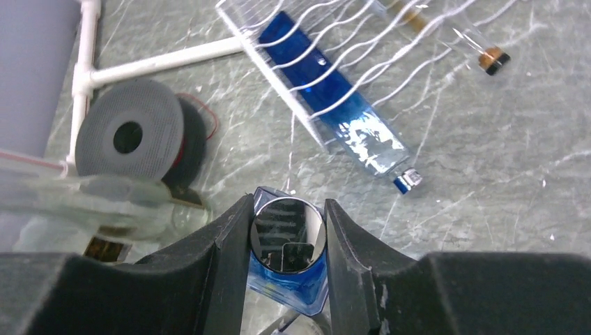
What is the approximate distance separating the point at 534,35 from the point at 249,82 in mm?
431

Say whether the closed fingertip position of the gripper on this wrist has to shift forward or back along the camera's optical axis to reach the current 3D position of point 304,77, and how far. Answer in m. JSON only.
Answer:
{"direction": "forward", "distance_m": 0.233}

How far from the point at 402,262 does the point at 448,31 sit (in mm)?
484

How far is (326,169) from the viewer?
450 millimetres

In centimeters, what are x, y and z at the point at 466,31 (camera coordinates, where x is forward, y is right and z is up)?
(44.7, 24.7, 20.0)

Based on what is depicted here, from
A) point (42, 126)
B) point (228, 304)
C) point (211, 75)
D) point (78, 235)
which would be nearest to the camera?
point (228, 304)

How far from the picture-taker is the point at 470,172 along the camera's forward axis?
0.403m

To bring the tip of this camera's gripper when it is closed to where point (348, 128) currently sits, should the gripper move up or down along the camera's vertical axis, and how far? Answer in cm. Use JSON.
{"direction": "up", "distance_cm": 6.7}

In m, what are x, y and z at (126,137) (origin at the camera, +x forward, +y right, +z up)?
(0.498, -0.289, 0.047)

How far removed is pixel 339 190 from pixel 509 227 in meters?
0.220

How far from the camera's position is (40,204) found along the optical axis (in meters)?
0.256

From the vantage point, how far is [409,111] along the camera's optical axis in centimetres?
44.1

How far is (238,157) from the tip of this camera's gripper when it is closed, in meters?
0.354

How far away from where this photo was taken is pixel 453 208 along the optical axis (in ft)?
1.304

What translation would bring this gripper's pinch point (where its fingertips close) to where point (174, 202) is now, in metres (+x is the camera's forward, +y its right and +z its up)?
(0.234, -0.155, -0.028)

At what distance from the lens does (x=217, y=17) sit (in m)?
0.567

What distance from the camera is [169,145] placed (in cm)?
44.5

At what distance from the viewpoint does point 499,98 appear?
1.364ft

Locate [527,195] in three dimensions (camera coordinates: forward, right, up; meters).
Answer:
(0.381, 0.289, -0.038)

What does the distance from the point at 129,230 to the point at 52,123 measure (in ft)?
1.419

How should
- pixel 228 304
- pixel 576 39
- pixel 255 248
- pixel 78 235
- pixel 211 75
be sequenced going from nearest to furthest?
1. pixel 228 304
2. pixel 255 248
3. pixel 78 235
4. pixel 576 39
5. pixel 211 75

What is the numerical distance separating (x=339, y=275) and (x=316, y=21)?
0.501 meters

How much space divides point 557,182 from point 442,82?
0.195 meters

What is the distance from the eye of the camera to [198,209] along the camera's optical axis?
1.421 feet

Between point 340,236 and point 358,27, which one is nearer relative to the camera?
point 340,236

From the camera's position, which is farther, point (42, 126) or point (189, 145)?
point (42, 126)

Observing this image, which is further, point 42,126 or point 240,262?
point 42,126
